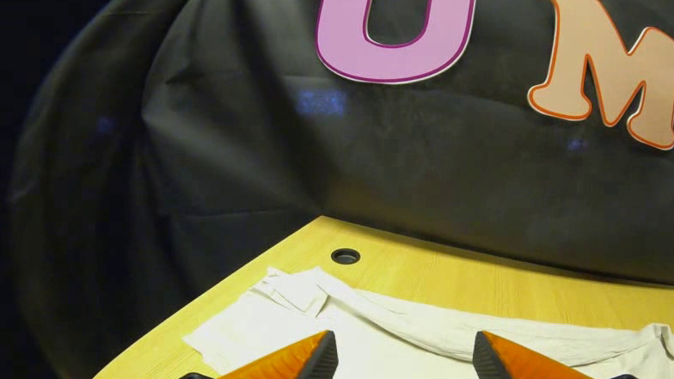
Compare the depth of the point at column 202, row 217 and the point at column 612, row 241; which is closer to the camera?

the point at column 612, row 241

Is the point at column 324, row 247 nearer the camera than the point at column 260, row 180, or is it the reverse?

the point at column 324, row 247

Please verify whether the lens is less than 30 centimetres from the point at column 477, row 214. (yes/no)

no

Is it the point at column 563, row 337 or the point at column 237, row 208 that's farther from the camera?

the point at column 237, row 208

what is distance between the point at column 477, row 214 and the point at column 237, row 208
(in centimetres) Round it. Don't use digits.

fifty-one centimetres

